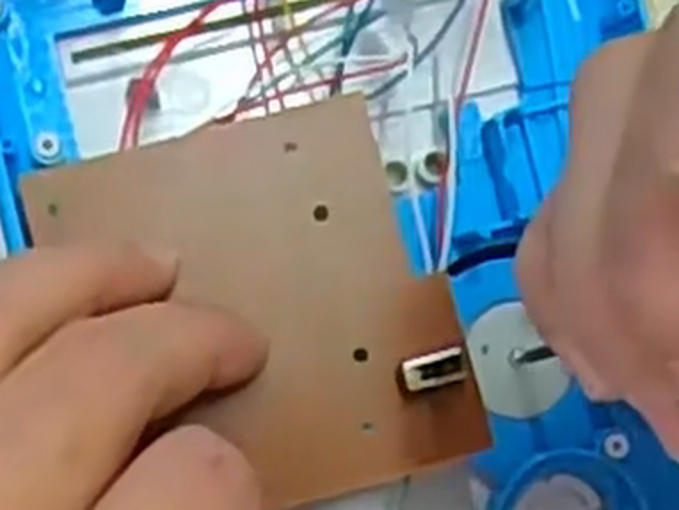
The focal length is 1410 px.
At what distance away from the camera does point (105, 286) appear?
9.49 inches

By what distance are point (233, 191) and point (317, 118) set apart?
0.84 inches

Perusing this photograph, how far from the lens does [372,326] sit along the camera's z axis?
0.884 ft

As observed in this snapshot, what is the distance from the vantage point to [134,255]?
0.812ft

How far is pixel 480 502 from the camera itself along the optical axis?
0.29 meters

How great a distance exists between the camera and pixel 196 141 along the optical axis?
27.0 centimetres

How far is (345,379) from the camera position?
266 millimetres

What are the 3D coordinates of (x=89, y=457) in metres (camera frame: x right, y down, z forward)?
(-0.037, 0.030, 0.206)

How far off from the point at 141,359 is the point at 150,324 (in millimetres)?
13

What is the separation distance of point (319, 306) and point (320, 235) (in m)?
0.01

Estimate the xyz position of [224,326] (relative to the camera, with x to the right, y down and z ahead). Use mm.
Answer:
(-20, 12, 245)

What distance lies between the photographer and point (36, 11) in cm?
27.4

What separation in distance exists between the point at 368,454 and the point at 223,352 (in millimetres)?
41

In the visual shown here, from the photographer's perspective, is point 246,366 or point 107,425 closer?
point 107,425

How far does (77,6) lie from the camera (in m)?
0.28

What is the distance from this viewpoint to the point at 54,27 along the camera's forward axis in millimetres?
277

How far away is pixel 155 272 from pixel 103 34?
58mm

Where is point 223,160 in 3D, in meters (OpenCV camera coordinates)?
(-0.022, -0.018, 0.270)

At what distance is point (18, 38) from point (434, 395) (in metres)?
0.11
